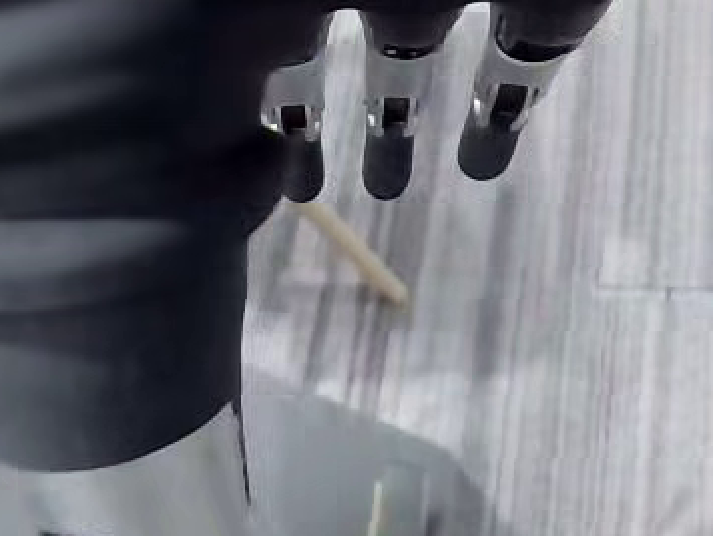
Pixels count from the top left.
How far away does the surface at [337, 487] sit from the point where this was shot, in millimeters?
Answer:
From the viewpoint of this photo, the surface at [337, 487] is 413 mm away.
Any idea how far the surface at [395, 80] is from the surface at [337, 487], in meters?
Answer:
A straight line from the surface at [395, 80] to the surface at [337, 487] would be 0.33 m long.
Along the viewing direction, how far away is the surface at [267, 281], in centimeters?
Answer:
Looking through the camera, the surface at [267, 281] is about 82 cm away.
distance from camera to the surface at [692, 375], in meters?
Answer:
Measured from the camera, the surface at [692, 375] is 0.56 m away.
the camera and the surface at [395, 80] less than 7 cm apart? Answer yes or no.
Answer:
No
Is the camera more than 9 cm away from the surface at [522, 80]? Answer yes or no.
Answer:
Yes
